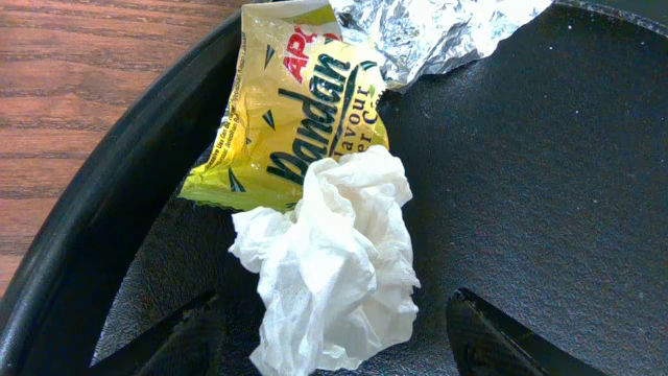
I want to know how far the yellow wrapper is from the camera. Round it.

Approx. 4 inches.

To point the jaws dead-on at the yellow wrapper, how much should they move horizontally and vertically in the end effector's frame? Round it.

0 inches left; 2 inches up.

